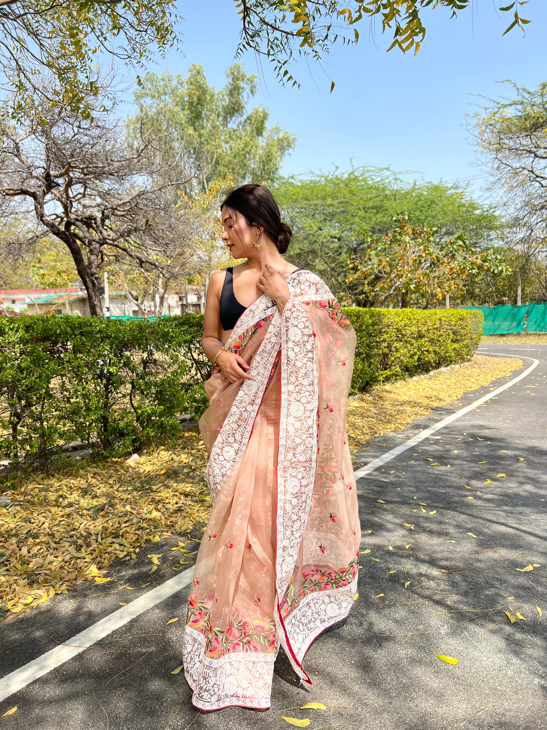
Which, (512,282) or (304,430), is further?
(512,282)

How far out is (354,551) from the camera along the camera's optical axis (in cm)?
252

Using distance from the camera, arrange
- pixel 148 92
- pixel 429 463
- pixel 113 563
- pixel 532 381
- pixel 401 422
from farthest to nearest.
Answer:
pixel 148 92 > pixel 532 381 > pixel 401 422 > pixel 429 463 > pixel 113 563

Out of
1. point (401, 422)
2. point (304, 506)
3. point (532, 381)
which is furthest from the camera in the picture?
point (532, 381)

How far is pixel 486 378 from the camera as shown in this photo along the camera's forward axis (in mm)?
12266

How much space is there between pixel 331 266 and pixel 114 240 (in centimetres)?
1544

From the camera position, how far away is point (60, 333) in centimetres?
463

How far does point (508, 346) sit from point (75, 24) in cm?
2376

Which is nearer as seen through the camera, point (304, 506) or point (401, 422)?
point (304, 506)

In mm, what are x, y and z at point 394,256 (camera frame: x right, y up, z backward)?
(4229, 3781, -16703)

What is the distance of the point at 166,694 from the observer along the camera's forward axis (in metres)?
2.04

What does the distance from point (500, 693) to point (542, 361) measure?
54.9 feet

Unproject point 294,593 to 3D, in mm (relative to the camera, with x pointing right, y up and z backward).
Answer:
(95, -1061, -2225)

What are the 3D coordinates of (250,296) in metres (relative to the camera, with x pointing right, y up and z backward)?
(-0.11, 0.33, -2.34)

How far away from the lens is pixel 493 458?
18.1ft

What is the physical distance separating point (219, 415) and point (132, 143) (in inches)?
405

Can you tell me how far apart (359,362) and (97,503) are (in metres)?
5.87

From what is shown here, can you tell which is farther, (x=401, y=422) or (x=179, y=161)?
(x=179, y=161)

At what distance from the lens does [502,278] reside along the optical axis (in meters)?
40.4

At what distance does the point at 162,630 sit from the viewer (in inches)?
98.5

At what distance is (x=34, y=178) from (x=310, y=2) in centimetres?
682

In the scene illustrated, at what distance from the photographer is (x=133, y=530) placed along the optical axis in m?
3.72

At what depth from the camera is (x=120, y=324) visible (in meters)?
5.28
